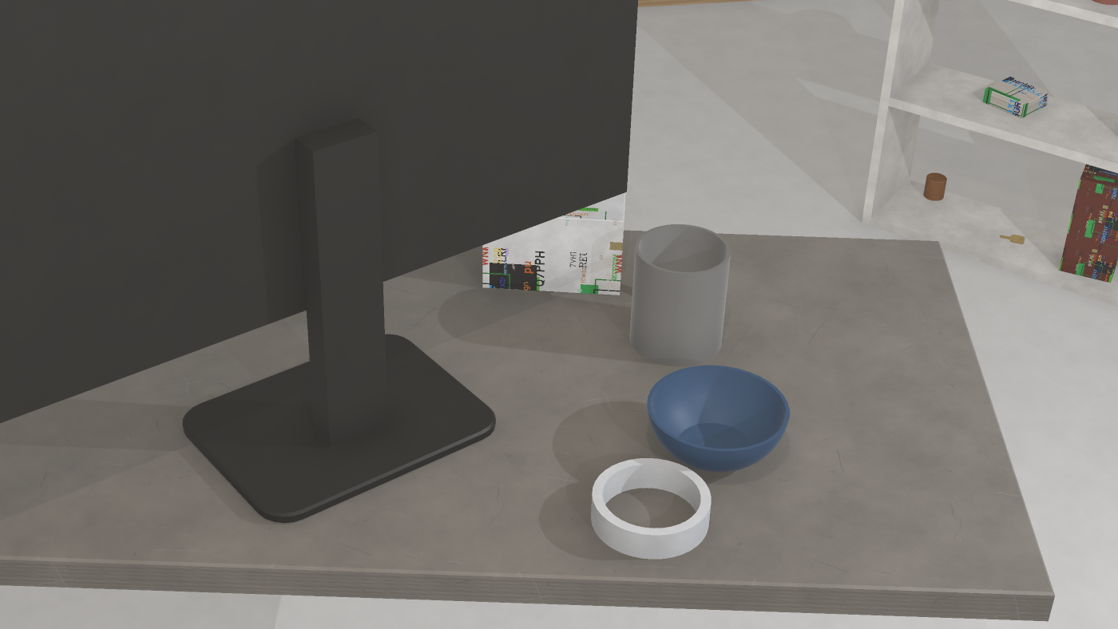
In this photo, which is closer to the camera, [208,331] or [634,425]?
[208,331]

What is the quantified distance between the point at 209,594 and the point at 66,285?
43.04 inches

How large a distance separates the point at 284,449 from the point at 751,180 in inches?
75.02

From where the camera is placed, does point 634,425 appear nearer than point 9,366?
No

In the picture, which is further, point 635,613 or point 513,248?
point 635,613

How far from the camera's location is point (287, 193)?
1.24 meters

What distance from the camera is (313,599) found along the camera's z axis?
7.120 feet

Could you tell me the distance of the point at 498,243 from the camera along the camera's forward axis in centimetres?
154.4

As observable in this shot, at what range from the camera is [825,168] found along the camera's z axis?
3.17 meters

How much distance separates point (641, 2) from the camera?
3.77 m

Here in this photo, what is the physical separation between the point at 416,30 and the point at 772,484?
0.46 metres

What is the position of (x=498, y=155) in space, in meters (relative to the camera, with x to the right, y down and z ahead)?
(-0.049, -0.129, 1.354)

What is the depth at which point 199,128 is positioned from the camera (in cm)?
116.3

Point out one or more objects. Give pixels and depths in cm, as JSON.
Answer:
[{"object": "mug", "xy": [677, 300], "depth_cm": 143.8}, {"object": "bowl", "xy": [717, 417], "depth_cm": 140.3}]

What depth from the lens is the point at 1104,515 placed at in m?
2.36

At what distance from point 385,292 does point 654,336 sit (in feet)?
0.87

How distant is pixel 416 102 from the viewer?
1.27m

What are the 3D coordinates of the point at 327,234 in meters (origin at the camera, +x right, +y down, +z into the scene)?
(-0.172, -0.060, 1.245)
